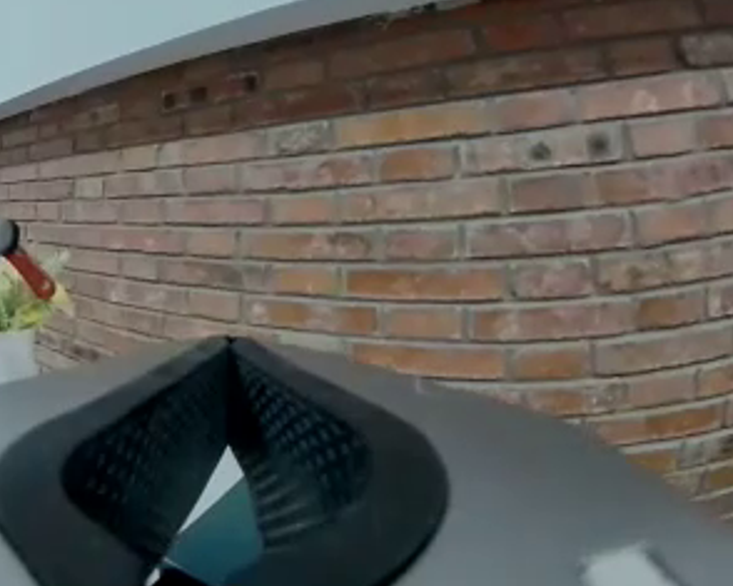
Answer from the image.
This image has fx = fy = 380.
(1) If you measured straight from the utility knife @ (31, 275) to the spot at pixel (46, 268) with a ruler, what would you get?
A) 582 mm B) 324 mm
Solution: B
(2) Quick one: depth of the utility knife @ (31, 275)?
A) 108 mm B) 188 mm
Solution: B
(3) Let me know the depth of the spot at pixel (567, 71).
A) 486 mm B) 1465 mm C) 844 mm D) 280 mm
Solution: A
